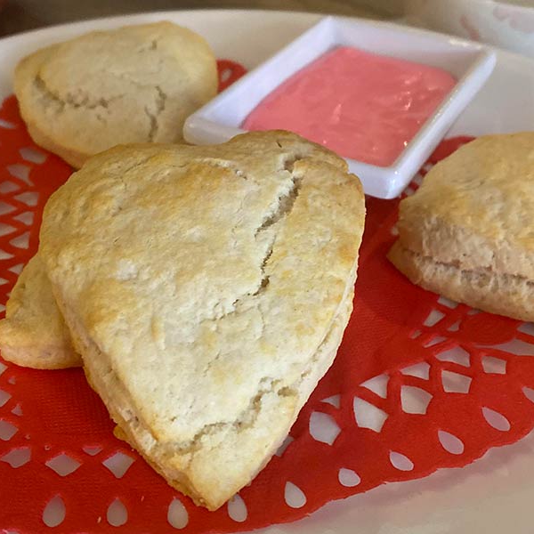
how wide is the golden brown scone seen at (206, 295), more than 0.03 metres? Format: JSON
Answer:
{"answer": true}
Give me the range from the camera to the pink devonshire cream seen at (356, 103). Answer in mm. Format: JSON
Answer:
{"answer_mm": 282}
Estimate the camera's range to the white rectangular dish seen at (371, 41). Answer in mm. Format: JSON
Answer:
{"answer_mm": 304}
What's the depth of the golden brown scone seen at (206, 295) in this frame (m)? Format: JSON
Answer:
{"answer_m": 0.21}
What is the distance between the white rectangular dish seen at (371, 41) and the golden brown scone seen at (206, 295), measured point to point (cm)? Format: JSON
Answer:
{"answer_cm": 12}
